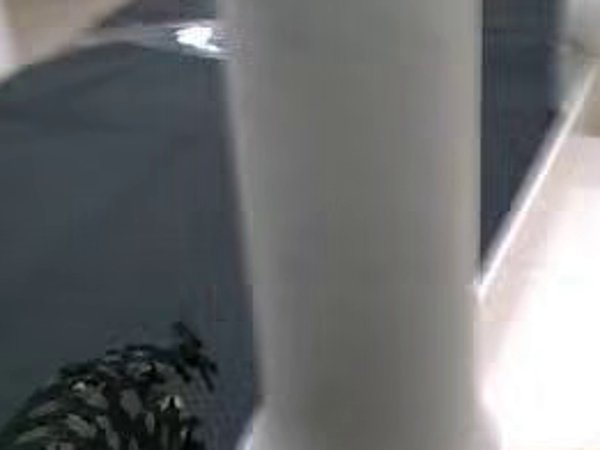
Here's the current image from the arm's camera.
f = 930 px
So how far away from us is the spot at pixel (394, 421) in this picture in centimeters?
approx. 13.8 centimetres
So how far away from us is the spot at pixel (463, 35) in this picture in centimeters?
approx. 12.5 centimetres
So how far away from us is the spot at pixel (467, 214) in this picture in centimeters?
approx. 13.6 centimetres
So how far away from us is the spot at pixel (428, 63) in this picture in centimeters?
approx. 12.2 centimetres
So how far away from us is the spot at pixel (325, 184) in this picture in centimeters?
approx. 12.6 centimetres
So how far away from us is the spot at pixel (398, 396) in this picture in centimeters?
approx. 13.7 centimetres
